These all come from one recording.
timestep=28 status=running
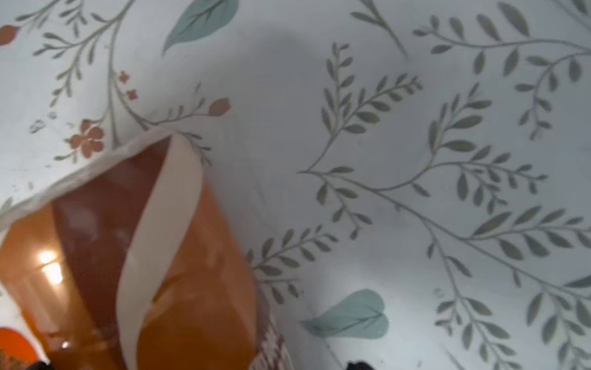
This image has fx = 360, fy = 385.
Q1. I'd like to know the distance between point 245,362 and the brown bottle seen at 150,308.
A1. 2.7 centimeters.

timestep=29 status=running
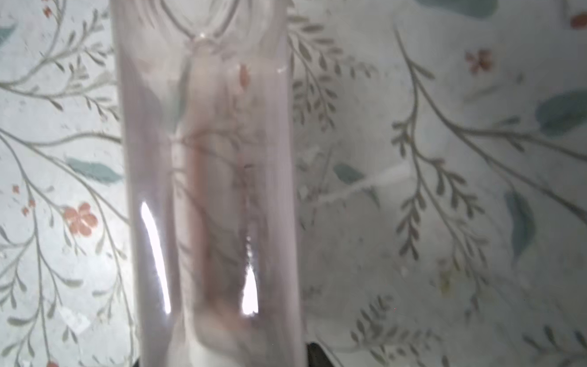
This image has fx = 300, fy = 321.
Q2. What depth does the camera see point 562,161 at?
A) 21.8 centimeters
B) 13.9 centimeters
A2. B)

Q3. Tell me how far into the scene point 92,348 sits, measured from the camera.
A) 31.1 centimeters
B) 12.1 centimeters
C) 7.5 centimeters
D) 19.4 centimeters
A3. B)

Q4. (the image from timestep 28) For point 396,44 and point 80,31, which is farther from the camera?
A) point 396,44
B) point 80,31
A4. A)

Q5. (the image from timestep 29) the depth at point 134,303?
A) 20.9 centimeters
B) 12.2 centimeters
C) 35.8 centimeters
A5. B)

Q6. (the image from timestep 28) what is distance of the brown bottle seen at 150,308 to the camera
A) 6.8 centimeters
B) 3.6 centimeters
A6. A)

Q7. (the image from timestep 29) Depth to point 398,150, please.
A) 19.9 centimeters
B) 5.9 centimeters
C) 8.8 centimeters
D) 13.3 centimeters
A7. D)

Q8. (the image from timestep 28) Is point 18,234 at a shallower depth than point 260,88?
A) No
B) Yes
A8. B)

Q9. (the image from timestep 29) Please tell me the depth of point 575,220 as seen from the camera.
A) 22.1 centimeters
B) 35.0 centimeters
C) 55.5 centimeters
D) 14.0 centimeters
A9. D)

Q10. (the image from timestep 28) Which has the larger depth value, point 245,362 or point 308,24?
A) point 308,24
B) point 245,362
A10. A)

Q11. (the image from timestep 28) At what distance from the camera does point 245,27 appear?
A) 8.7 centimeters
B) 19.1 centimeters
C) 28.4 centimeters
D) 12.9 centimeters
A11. D)

